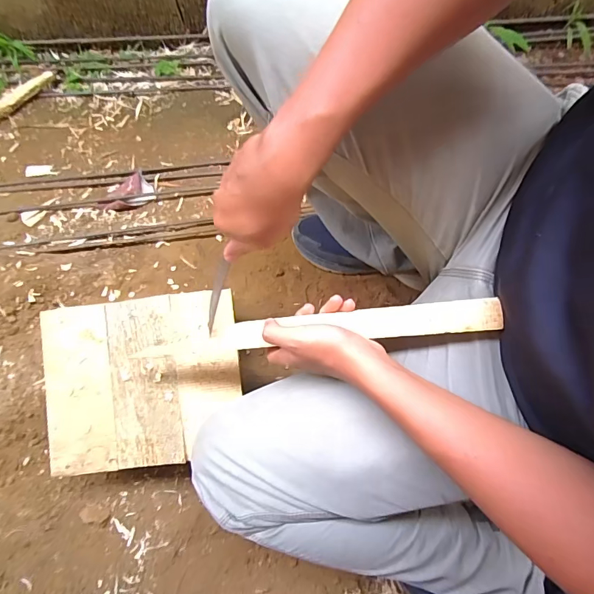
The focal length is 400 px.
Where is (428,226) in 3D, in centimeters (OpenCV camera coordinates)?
(13.6, -7.3, 41.7)

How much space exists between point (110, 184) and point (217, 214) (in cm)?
56.4

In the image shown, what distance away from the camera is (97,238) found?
0.763m

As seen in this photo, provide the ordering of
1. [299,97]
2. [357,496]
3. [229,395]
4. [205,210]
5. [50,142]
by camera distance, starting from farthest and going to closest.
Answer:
[50,142] → [205,210] → [229,395] → [357,496] → [299,97]

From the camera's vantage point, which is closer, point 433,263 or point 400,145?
point 400,145

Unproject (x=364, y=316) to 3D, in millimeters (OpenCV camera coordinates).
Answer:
(71, 20, 425)

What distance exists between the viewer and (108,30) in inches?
34.25

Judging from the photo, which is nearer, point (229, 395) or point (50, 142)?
point (229, 395)

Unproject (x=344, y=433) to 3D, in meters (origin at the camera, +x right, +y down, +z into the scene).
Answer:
(0.048, 0.137, 0.407)

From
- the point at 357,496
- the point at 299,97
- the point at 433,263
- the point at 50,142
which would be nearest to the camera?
the point at 299,97

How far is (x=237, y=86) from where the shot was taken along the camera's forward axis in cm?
36.5

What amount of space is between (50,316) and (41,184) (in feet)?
1.317

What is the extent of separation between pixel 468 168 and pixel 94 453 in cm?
57.7

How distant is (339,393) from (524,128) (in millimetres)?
310

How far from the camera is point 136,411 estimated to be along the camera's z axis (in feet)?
1.844

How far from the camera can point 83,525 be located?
658 mm

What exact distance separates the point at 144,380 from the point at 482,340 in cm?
44.0

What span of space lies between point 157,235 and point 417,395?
1.938 feet

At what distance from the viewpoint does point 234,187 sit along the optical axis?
35.3 cm

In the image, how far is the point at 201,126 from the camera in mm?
848

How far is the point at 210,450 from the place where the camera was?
1.515 feet

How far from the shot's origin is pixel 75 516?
2.152 feet

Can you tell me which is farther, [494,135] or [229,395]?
[229,395]
